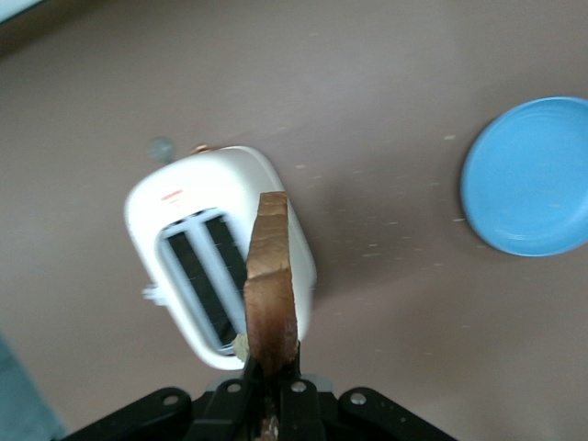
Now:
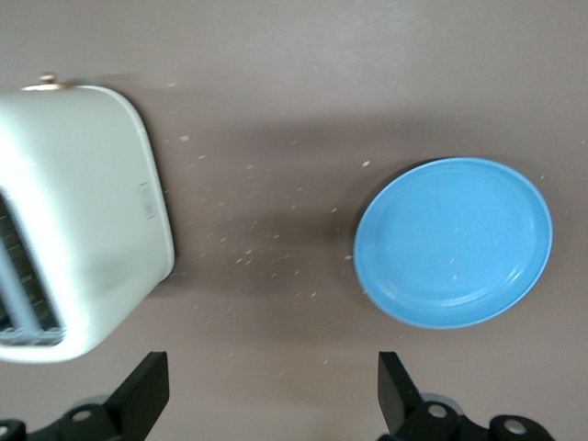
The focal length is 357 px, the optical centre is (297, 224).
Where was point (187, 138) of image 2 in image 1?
[303, 165]
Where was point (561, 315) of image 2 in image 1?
out of view
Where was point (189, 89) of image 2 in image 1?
[296, 127]
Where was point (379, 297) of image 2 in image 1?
[498, 243]
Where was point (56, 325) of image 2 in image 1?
hidden
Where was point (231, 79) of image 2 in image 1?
[327, 109]
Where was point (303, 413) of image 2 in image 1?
[460, 389]
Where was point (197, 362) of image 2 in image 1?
[350, 367]
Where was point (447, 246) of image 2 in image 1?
[538, 181]
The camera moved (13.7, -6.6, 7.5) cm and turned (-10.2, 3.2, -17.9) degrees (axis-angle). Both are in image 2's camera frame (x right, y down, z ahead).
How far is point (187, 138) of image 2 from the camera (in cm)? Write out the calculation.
Same point in image 1: (303, 165)
Lens distortion: small
Without the rotation = (303, 165) rotated by (10.2, -3.2, 17.9) degrees = (312, 100)
Parallax in x = 312 - 187 = 125 px
Pixels from centre = 312 - 297 = 15 px
Depth = (focal length * move right - pixels from centre * move ahead) / parallax = (357 * 13.7 - 15 * 7.5) / 125 = (4890.9 - 112.5) / 125 = 4778.4 / 125 = 38.2 cm
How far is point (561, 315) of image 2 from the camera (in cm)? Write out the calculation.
Same point in image 1: out of view, so can't triangulate
Depth ~ 41.6 cm
